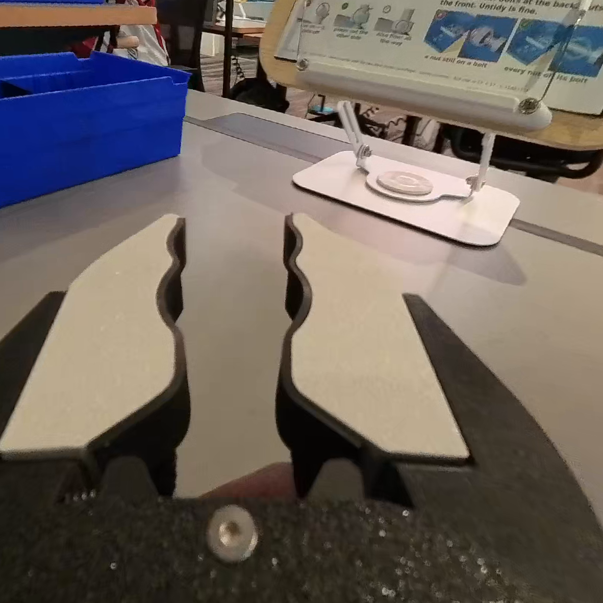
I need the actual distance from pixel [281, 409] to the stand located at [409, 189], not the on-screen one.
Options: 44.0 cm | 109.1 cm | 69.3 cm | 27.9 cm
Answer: 44.0 cm
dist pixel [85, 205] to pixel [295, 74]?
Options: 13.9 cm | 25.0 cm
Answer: 25.0 cm
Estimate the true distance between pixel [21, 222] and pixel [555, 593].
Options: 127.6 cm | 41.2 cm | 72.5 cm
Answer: 41.2 cm
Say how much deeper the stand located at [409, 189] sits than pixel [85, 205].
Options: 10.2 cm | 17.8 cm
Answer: 10.2 cm
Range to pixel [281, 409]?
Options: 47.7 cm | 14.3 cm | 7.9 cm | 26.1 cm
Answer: 7.9 cm
